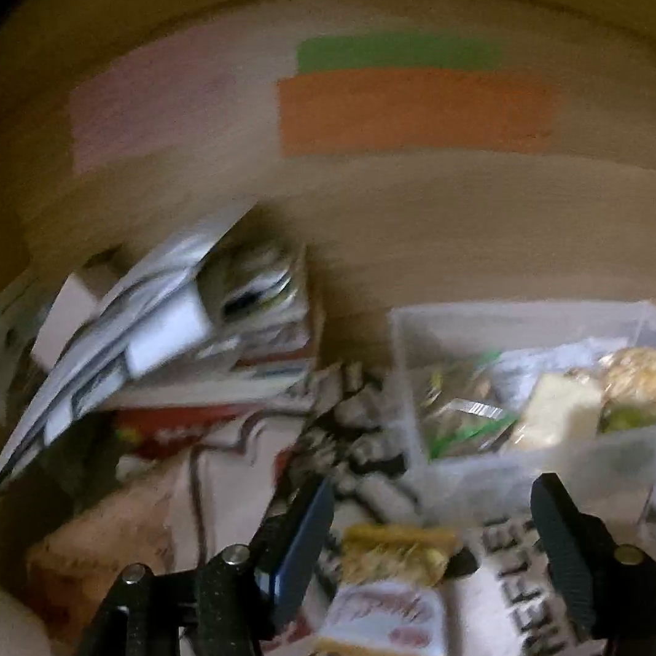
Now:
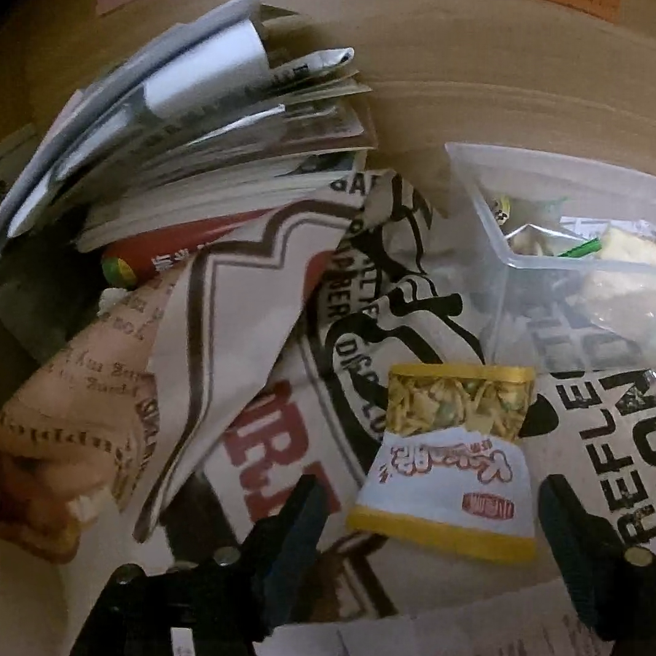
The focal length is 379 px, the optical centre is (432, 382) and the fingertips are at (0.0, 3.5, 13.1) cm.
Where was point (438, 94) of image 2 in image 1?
[383, 258]
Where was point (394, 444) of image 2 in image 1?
[346, 592]
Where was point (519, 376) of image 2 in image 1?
[441, 537]
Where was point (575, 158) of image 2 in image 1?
[514, 303]
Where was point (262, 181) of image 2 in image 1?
[233, 382]
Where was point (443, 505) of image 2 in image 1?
[379, 636]
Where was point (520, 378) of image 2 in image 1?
[442, 539]
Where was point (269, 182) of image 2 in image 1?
[239, 382]
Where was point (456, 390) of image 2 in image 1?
[391, 552]
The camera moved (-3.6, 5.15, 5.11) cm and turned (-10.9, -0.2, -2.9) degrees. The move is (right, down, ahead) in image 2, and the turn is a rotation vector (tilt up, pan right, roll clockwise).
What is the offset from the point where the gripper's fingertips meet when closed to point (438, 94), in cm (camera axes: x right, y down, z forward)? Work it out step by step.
Match in image 1: (383, 258)
Lens distortion: too large to triangulate
Estimated depth ≈ 21.0 cm
Right of the camera ≈ 0.4 cm
Down from the camera ≈ -20.4 cm
Offset = (right, down, depth) - fingertips = (0.4, -20.4, 21.0) - (0.0, 3.5, 13.1) = (0.4, -23.9, 7.9) cm
Between the fingers? no
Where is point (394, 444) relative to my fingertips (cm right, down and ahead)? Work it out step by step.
Match in image 1: (346, 592)
Lens distortion: too large to triangulate
Estimated depth ≈ 14.2 cm
Right of the camera = (x - centre x) · depth / focal length = (394 - 432) · 14.2 / 379 = -1.4 cm
Down from the camera = (y - centre y) · depth / focal length = (444 - 382) · 14.2 / 379 = 2.3 cm
Offset = (right, down, depth) - fingertips = (-1.4, 2.3, 14.2) - (0.0, 3.5, 13.1) = (-1.4, -1.2, 1.1) cm
Between the fingers? maybe
